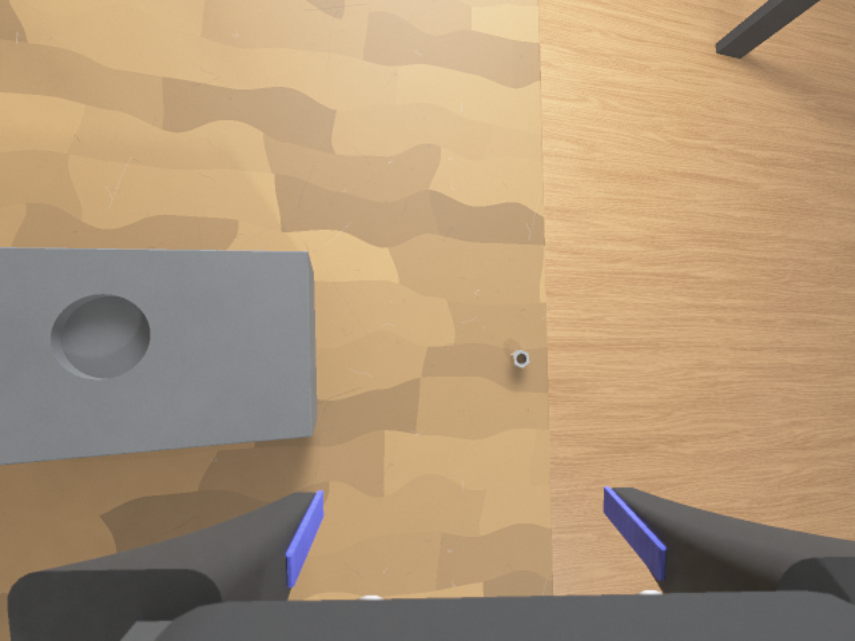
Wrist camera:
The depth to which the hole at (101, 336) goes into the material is 0.2 in.
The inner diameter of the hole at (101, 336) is 1.3 in.
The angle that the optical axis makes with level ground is 76°.
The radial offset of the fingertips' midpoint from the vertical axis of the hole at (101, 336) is 5.0 in.
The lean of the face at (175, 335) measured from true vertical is 90°.
